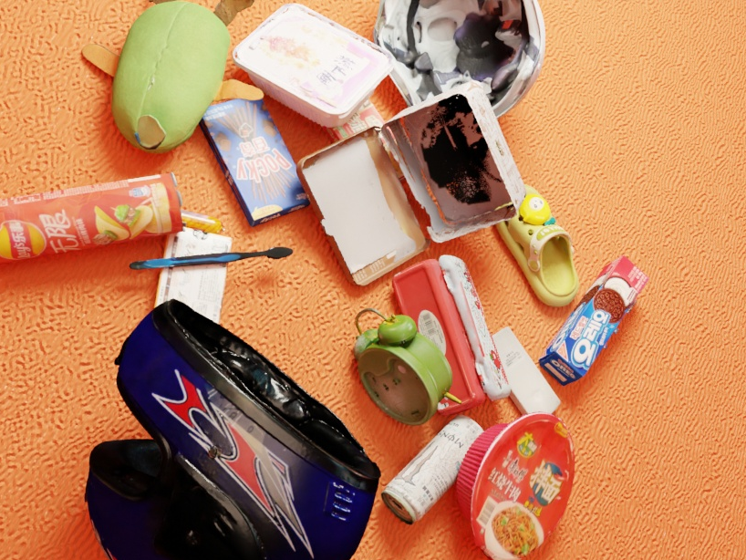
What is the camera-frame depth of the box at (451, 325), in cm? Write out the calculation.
Opposite edges: (421, 261), (477, 406)
Actual size across the line of sight ≈ 20.5 cm
Size in the image = √((477 − 421)² + (406 − 261)²) = 155 px
Focal length ≈ 840 px
Distance = focal length × actual size ÷ size in the image = 840 × 20.5 ÷ 155 = 111.1 cm
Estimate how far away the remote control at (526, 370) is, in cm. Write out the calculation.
Opposite edges: (494, 333), (548, 413)
Actual size across the line of sight ≈ 13.3 cm
Size in the image = √((548 − 494)² + (413 − 333)²) = 97 px
Distance = focal length × actual size ÷ size in the image = 840 × 13.3 ÷ 97 = 115.2 cm
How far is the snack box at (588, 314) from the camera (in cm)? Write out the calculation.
Opposite edges: (634, 265), (554, 378)
Actual size across the line of sight ≈ 20.0 cm
Size in the image = √((634 − 554)² + (378 − 265)²) = 138 px
Distance = focal length × actual size ÷ size in the image = 840 × 20.0 ÷ 138 = 121.7 cm
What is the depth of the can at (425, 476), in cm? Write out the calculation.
Opposite edges: (480, 425), (393, 513)
Actual size across the line of sight ≈ 15.5 cm
Size in the image = √((480 − 393)² + (513 − 425)²) = 124 px
Distance = focal length × actual size ÷ size in the image = 840 × 15.5 ÷ 124 = 105.0 cm
